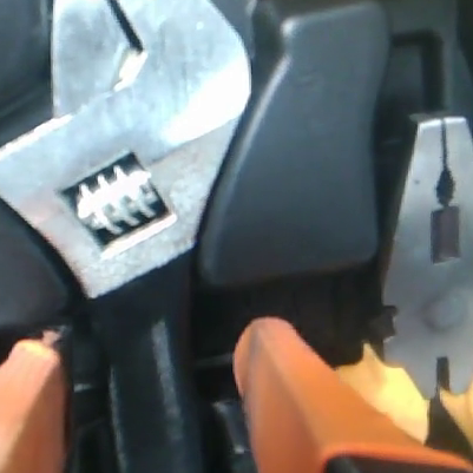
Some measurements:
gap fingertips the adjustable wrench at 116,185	1.5 inches
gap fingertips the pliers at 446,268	2.5 inches
